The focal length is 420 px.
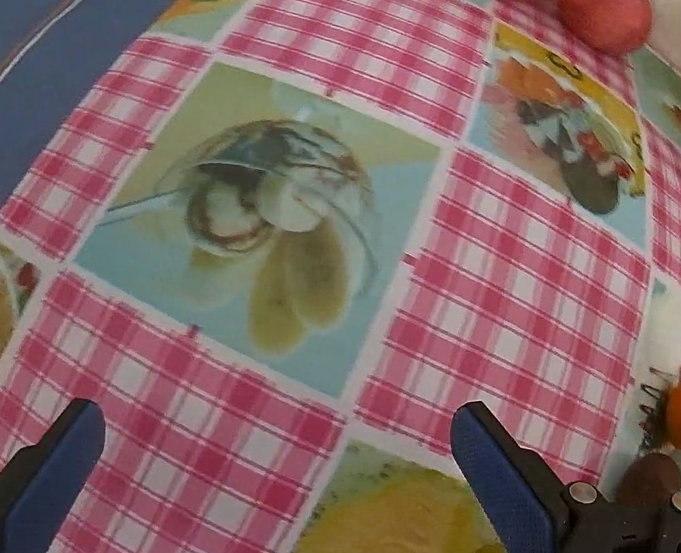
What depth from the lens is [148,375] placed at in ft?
0.425

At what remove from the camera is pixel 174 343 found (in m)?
0.134

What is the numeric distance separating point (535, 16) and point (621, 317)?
209 millimetres

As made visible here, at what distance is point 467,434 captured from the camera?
0.335ft

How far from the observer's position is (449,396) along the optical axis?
144 millimetres

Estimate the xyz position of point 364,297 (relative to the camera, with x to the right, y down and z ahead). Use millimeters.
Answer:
(9, 8, 150)

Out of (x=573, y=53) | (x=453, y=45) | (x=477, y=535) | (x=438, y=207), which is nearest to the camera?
(x=477, y=535)

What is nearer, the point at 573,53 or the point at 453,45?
the point at 453,45

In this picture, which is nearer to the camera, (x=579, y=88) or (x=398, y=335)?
(x=398, y=335)

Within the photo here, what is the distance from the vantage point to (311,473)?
0.129 meters

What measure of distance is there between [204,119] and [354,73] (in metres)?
0.072

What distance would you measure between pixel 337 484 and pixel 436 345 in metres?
0.060

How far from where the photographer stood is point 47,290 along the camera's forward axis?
0.430 feet

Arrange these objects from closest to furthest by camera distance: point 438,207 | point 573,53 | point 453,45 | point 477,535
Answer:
point 477,535, point 438,207, point 453,45, point 573,53

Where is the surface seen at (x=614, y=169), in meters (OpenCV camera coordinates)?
(0.153, -0.057, 0.189)

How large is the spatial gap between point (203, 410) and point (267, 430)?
0.023 m

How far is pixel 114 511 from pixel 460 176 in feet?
0.617

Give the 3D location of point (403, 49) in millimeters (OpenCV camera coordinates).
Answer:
(36, -113, 188)

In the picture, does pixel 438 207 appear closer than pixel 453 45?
Yes

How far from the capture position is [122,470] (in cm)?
11.8

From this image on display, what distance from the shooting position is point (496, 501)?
8.4cm

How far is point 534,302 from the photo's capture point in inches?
6.30

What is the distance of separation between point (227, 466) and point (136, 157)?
12.6cm
